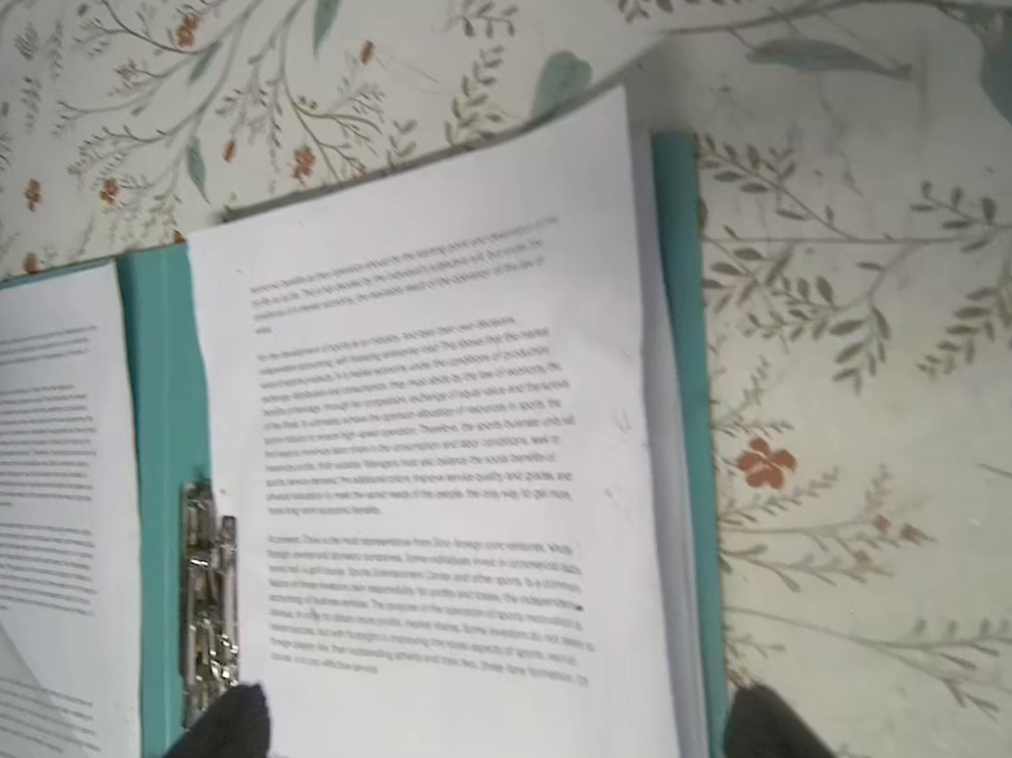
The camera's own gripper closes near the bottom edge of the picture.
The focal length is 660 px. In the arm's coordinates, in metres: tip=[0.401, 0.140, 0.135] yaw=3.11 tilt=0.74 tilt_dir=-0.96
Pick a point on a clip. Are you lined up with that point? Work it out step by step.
Clip: at (207, 588)
Where the gripper would land if lowered straight down: (686, 562)
Offset right in the picture: about -0.211 m
Offset up in the picture: about -0.030 m
Picture right, in the arm's axes = (cos(yaw), sin(yaw)) = (cos(3.11), sin(3.11)) = (-1.000, 0.032)
Picture up, in the arm's axes = (-sin(yaw), cos(yaw)) = (-0.032, -1.000)
Move = offset right * picture right + offset up * picture up = -0.211 * (-1.000, 0.032) + (-0.030) * (-0.032, -1.000) = (0.212, 0.023) m
New position = tip + move = (0.401, 0.140) + (0.212, 0.023) = (0.613, 0.163) m
Length of the move = sqrt(0.212^2 + 0.023^2) = 0.213 m
Lined up (within 0.02 m)? 0.213 >= 0.02, so no
